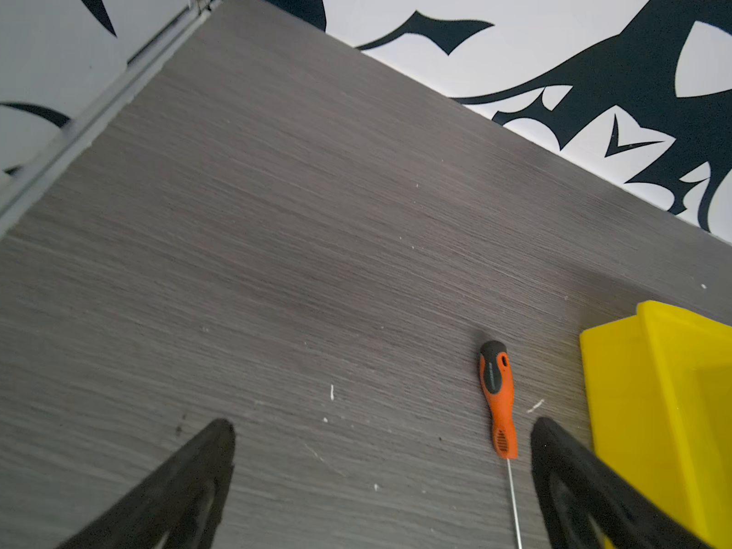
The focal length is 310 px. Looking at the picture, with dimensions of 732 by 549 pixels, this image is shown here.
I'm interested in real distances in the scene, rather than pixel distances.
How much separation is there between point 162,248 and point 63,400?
108 millimetres

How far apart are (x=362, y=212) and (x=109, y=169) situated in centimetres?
21.8

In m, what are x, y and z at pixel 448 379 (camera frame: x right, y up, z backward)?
(0.071, -0.084, -0.266)

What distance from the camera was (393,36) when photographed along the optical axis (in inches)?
16.08

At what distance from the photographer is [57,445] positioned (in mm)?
183

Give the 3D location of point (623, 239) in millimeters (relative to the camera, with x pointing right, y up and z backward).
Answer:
(371, 47, -436)

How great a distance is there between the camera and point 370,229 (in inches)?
12.04

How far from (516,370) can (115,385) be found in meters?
0.316

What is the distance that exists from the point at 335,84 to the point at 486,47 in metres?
0.204

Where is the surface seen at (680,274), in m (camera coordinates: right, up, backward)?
(0.464, 0.000, -0.446)

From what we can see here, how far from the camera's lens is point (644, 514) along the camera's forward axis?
61 mm

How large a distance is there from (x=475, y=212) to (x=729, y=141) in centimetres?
39.3

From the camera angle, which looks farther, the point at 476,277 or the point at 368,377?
the point at 476,277

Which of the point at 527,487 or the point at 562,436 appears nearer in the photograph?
the point at 562,436

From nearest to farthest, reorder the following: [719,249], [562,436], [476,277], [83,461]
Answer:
[562,436]
[83,461]
[476,277]
[719,249]

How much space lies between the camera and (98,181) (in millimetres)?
249

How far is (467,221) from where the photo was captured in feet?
1.148

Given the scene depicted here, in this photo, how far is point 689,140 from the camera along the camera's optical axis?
0.425m

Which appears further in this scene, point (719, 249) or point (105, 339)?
point (719, 249)

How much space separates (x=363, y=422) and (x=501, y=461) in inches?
4.73

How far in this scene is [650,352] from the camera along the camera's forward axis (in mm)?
245

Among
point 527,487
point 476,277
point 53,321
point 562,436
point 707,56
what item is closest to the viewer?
point 562,436

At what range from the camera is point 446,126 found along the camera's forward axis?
1.363ft
